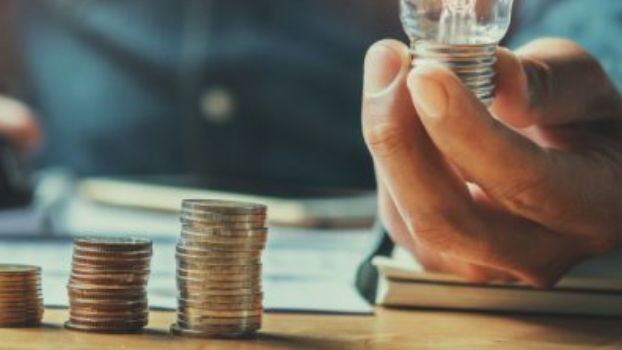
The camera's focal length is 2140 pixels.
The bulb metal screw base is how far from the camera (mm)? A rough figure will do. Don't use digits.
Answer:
Six hundred forty-eight millimetres
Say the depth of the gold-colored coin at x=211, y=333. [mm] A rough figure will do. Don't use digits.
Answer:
Six hundred fifty-six millimetres
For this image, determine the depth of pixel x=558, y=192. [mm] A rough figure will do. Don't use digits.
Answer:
Six hundred eighty-four millimetres
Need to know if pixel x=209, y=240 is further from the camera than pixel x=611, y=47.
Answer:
Nope
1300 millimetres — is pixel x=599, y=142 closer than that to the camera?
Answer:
Yep
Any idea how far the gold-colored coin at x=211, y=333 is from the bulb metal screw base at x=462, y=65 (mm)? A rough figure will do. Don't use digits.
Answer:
One hundred thirteen millimetres
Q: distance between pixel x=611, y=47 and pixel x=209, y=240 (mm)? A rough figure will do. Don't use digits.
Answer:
Three hundred eleven millimetres
